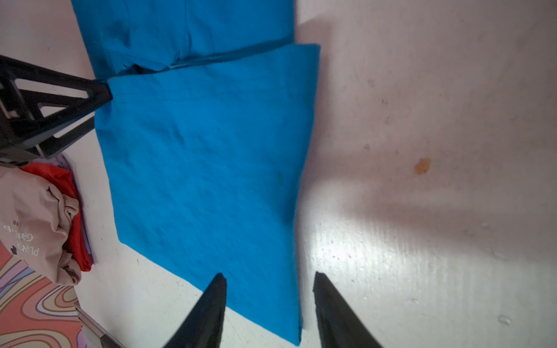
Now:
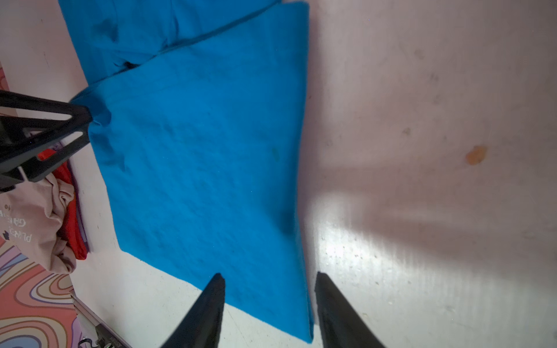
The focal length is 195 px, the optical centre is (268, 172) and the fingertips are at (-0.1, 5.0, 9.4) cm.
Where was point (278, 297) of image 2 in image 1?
[268, 298]
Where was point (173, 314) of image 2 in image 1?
[174, 320]
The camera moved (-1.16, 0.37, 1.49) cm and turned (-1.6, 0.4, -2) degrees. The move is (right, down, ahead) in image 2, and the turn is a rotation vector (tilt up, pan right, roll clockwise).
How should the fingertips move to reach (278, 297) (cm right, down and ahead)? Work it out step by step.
Same point in image 1: (268, 298)
Lens distortion: small
With the camera's turn undone = (268, 298) rotated by (1.6, -0.4, 2) degrees = (262, 290)
Parallax in x = 262 - 278 = -16 px
Pixels from centre = 262 - 268 = -6 px
Depth = (focal length * move right - pixels from centre * move ahead) / parallax = (195 * (-1.16) - (-6) * 1.49) / (-16) = (-226.2 - (-8.94)) / (-16) = -217.26 / (-16) = 13.6 cm
Right of the camera ~ 0.7 cm
Down from the camera ~ 8.1 cm
From the fingertips = (right, down, depth) - fingertips = (0.7, 8.1, 13.6) - (-0.1, 5.0, 9.4) = (0.8, 3.1, 4.2) cm
If I closed now, would that point be between the fingertips? no
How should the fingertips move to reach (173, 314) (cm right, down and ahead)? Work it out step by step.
Same point in image 1: (174, 320)
Lens distortion: small
With the camera's turn undone = (174, 320) rotated by (1.6, -0.4, 2) degrees = (169, 309)
Parallax in y = 309 - 314 = -5 px, too small to triangulate
Depth by eye ~ 25.5 cm
Right of the camera ~ -12.4 cm
Down from the camera ~ 17.3 cm
From the fingertips = (right, down, depth) - fingertips = (-12.4, 17.3, 25.5) - (-0.1, 5.0, 9.4) = (-12.3, 12.3, 16.1) cm
If I closed now, would that point be between the fingertips? no
